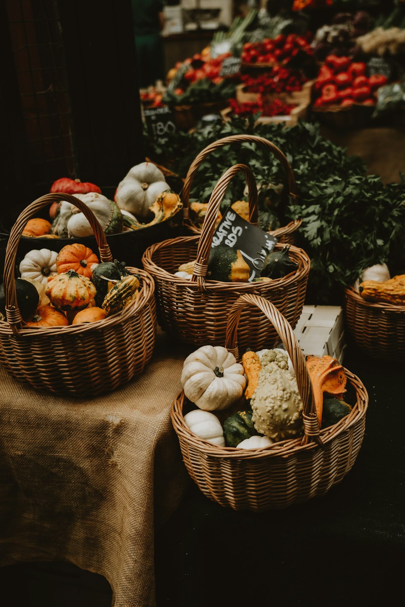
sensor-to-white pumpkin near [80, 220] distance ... 4.8 feet
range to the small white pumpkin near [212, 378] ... 4.2 feet
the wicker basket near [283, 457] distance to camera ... 3.7 feet
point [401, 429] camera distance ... 4.7 feet
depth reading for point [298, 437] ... 3.9 feet
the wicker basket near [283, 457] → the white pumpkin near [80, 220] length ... 2.2 feet
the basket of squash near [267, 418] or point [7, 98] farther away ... Point [7, 98]
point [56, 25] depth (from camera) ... 5.7 feet
